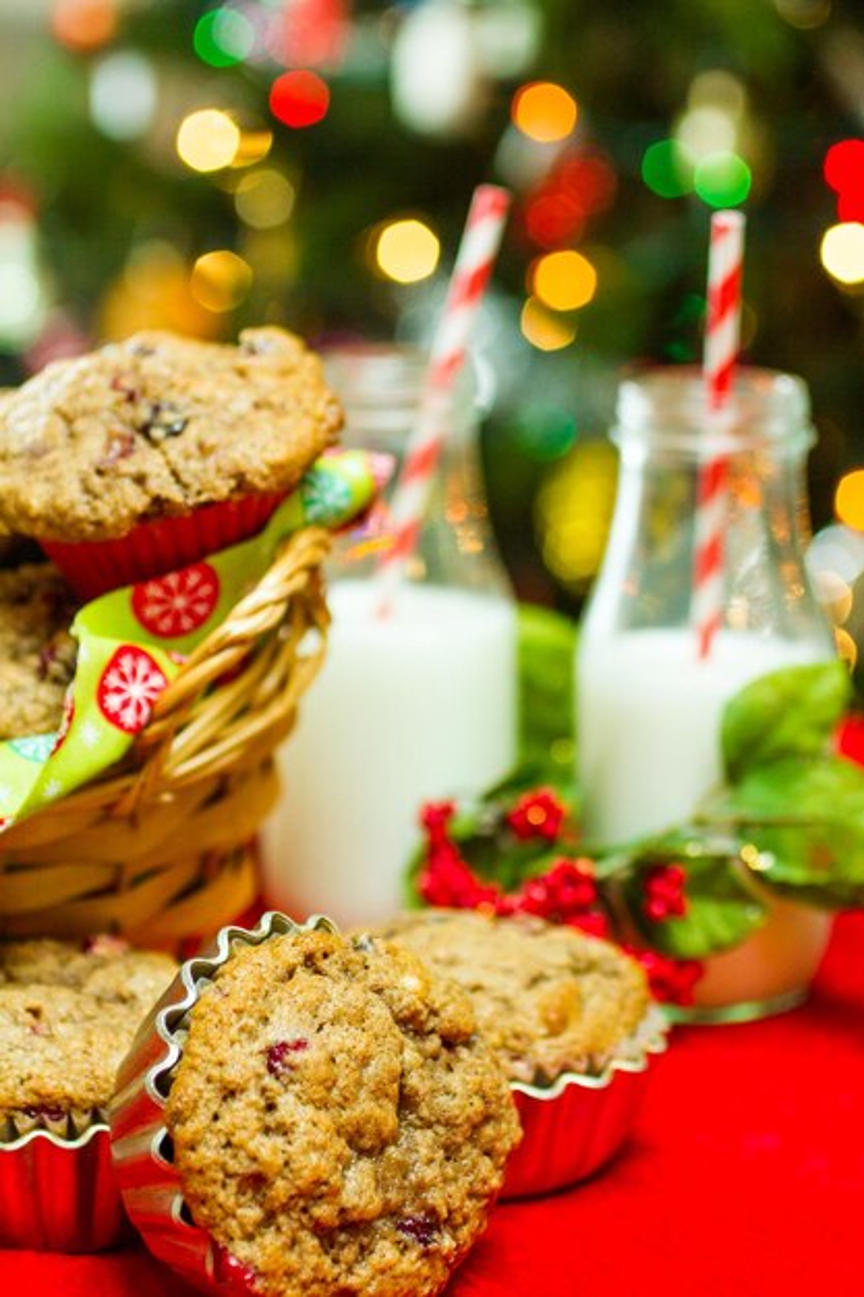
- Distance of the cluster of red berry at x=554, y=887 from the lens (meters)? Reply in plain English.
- Looks like 0.549m.
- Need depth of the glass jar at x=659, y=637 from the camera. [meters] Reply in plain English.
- 0.590m or so.
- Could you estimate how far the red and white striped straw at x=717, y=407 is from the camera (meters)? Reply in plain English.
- It's roughly 0.572m from the lens.
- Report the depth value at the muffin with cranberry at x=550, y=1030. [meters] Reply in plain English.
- The depth is 0.492m.
